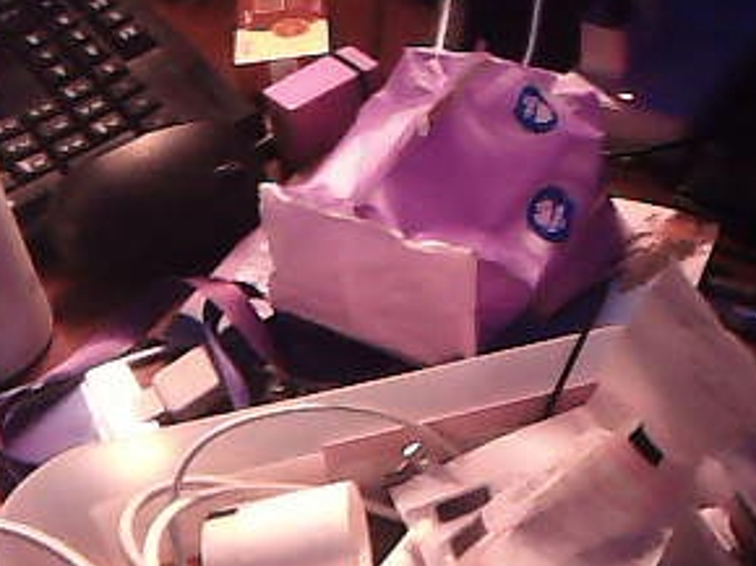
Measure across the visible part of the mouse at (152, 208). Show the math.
Actual span ≈ 6.4 cm
Opposite edges: (152, 131), (152, 275)
Apparent span = 275 - 131 = 144 px
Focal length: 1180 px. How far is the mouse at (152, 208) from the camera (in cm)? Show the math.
Distance = focal length × actual span / apparent span = 1180 × 6.4 / 144 = 52.4 cm
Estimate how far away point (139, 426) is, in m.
0.469
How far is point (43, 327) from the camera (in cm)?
50.6
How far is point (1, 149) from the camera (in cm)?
57.5
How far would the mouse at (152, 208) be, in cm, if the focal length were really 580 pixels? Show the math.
Distance = focal length × actual span / apparent span = 580 × 6.4 / 144 = 25.8 cm
